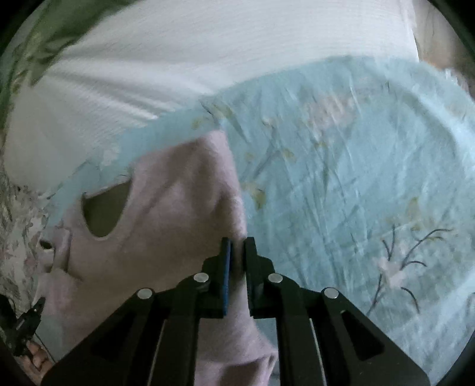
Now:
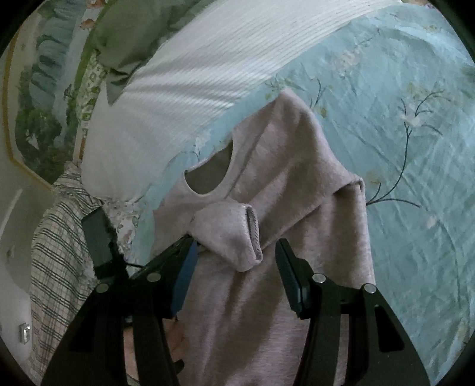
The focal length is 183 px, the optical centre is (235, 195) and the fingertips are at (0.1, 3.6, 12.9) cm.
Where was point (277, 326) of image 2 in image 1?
out of view
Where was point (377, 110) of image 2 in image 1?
[350, 232]
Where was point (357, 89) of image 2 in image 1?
[332, 178]
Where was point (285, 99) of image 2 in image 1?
[206, 154]
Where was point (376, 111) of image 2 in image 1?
[348, 236]
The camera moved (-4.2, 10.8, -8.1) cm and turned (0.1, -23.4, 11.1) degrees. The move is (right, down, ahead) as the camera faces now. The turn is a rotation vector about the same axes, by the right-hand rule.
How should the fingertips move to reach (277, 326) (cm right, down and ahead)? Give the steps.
Same point in image 1: out of view, so can't triangulate
Depth ≈ 15.3 cm
Right of the camera ≈ 4.4 cm
Down from the camera ≈ 13.8 cm
Offset = (right, down, depth) - fingertips = (4.4, 13.8, 15.3) - (0.1, 3.6, 12.9) = (4.3, 10.2, 2.4) cm
Between the fingers? no
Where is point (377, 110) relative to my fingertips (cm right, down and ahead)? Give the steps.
Same point in image 1: (350, 232)
Lens distortion: too large to triangulate
Depth ≈ 15.0 cm
Right of the camera ≈ 16.8 cm
Down from the camera ≈ -10.2 cm
Offset = (right, down, depth) - fingertips = (16.8, -10.2, 15.0) - (0.1, 3.6, 12.9) = (16.7, -13.8, 2.1) cm
Between the fingers? no
